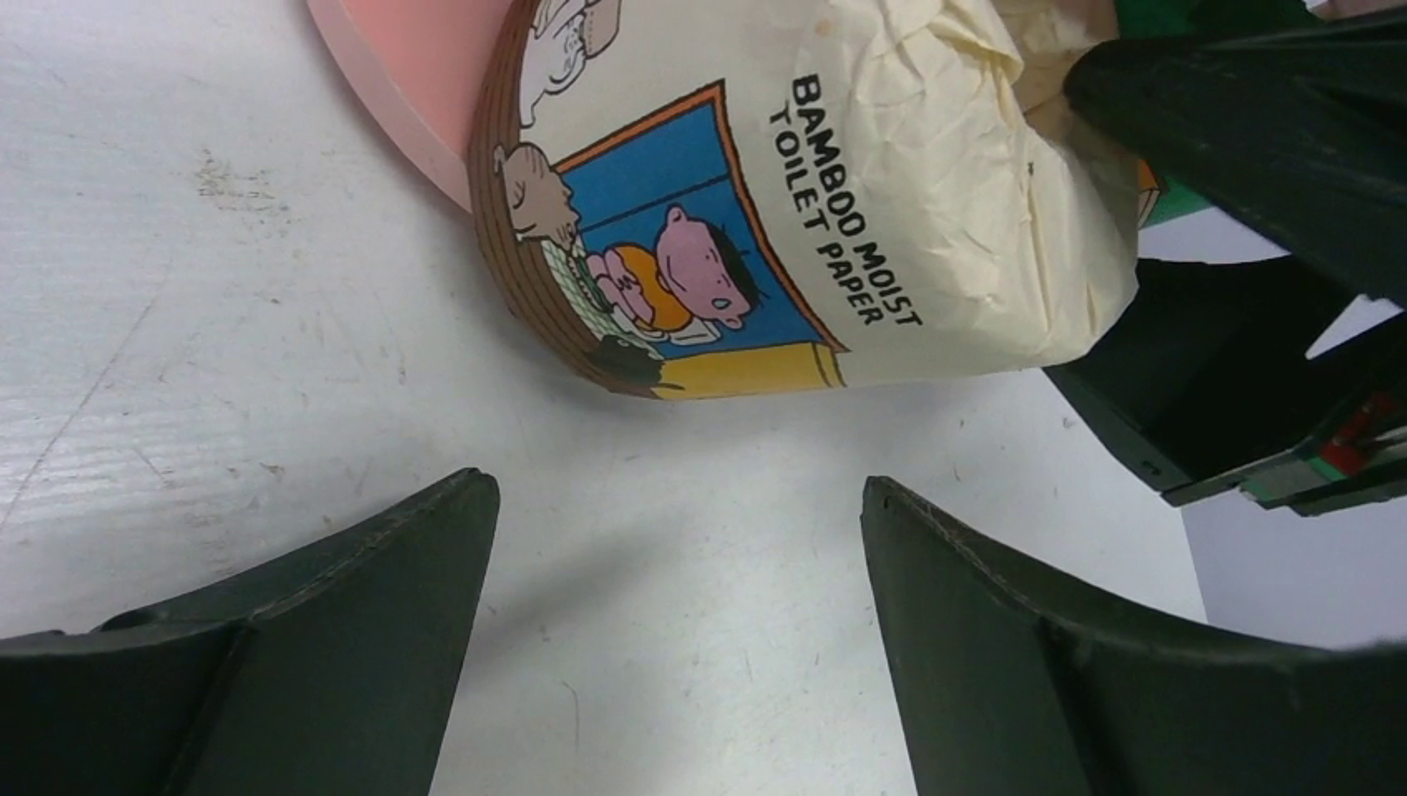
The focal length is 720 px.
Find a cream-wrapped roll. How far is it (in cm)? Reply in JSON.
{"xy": [803, 199], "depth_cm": 10.6}
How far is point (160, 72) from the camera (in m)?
0.160
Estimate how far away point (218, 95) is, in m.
0.167
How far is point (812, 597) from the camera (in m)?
0.272
